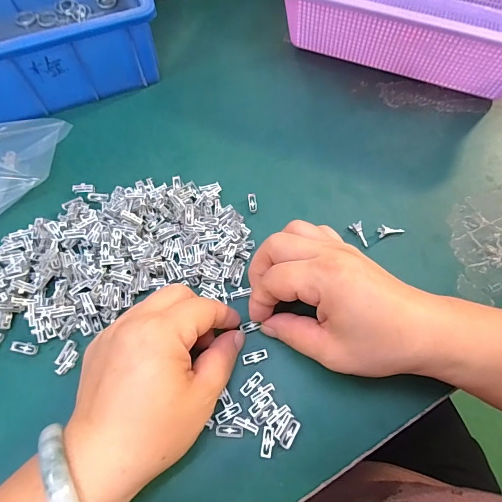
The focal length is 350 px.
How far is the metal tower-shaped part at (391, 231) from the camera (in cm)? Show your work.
Opposite edges: (378, 236), (404, 230)
Physical span ≈ 2.1 cm
Span in pixels = √((404 - 378)² + (236 - 230)²) = 27 px
Distance = focal length × physical span / span in pixels = 350 × 2.1 / 27 = 27.2 cm
